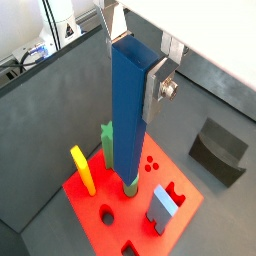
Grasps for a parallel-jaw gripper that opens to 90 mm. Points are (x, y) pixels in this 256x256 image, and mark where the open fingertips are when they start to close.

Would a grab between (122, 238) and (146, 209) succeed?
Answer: No

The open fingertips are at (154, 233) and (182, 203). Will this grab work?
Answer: Yes

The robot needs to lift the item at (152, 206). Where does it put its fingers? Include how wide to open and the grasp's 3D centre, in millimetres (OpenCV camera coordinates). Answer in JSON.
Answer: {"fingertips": [[144, 218], [178, 197]], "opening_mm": 67, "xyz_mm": [64, 102, 270]}

